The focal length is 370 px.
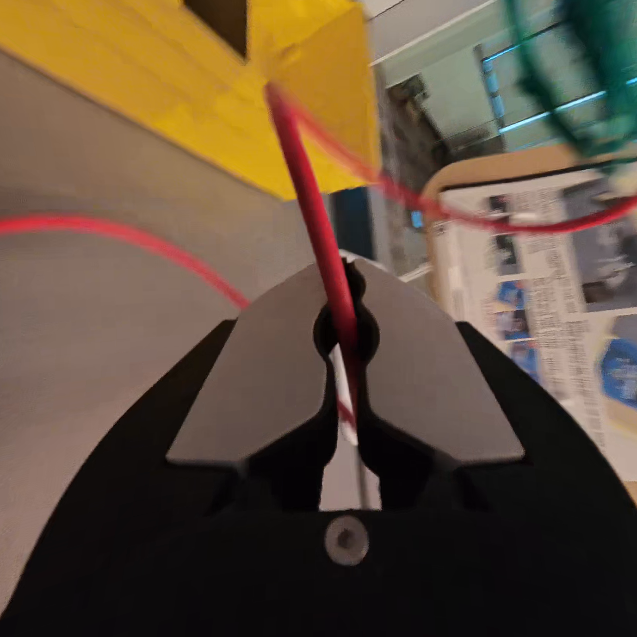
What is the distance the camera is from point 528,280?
0.34 m

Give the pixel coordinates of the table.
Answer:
(28,355)

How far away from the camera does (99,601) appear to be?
51mm

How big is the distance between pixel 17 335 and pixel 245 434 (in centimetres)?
17.7

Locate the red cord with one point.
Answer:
(314, 221)

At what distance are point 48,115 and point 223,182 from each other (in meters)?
0.12

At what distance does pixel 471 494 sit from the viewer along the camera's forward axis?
0.06 metres

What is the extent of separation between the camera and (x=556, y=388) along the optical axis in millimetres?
326

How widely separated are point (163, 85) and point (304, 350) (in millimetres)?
209

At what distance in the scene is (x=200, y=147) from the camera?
0.28m

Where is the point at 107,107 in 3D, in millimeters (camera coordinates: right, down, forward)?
(-134, -136, 239)

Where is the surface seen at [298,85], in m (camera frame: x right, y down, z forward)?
(-0.021, -0.255, 0.385)

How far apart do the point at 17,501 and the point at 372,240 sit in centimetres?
46.5

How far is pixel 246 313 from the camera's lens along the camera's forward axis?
0.333ft

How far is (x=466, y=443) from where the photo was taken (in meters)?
0.07

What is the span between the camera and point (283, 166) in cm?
30.2
